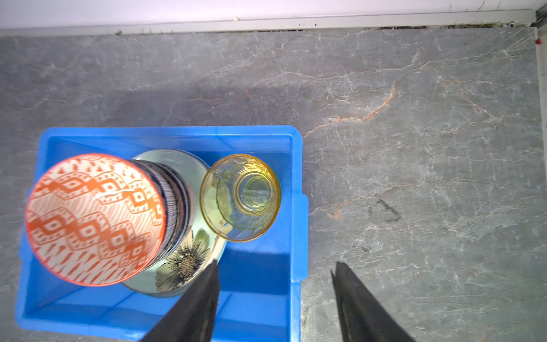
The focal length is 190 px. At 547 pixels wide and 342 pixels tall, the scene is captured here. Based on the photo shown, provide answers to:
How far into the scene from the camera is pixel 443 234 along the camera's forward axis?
294 mm

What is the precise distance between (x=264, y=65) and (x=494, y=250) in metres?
0.455

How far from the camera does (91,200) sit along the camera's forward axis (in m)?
0.211

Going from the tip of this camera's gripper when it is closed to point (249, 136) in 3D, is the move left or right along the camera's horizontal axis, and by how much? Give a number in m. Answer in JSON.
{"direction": "left", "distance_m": 0.033}

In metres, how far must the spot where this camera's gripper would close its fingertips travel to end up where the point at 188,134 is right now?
0.206

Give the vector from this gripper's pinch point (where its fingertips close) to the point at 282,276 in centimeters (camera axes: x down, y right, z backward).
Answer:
(11.5, 1.0, -21.0)

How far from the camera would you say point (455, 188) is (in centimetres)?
29.9

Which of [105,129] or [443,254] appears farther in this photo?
[443,254]

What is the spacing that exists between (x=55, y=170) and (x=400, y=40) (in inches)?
19.15

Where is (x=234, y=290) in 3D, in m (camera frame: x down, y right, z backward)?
(0.189, -0.067, -0.309)

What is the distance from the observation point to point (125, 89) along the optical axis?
14.74 inches

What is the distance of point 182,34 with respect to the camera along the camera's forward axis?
37.4 centimetres

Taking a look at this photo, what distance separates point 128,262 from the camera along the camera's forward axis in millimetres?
199

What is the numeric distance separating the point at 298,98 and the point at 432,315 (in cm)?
37.7

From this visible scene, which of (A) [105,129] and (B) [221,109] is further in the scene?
(B) [221,109]

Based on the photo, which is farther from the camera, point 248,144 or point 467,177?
point 467,177

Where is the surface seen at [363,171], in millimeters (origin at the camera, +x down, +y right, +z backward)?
(10, 141, -315)

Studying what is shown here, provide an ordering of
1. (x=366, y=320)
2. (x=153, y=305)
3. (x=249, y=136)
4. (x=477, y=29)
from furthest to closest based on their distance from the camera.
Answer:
(x=477, y=29) > (x=153, y=305) > (x=249, y=136) > (x=366, y=320)

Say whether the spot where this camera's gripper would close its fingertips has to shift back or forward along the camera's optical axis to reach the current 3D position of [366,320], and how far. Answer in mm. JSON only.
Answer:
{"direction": "back", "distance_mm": 33}

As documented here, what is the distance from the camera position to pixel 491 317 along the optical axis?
0.278 meters

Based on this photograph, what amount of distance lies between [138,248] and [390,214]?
34.6cm

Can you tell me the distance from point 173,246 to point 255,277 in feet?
0.474

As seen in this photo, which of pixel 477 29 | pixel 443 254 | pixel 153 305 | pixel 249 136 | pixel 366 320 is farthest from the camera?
pixel 477 29

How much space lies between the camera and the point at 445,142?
1.008 ft

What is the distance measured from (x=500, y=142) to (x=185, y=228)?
47.7 cm

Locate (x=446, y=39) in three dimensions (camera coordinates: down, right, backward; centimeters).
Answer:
(-19.8, 28.7, -32.3)

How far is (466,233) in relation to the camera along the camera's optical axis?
0.291 meters
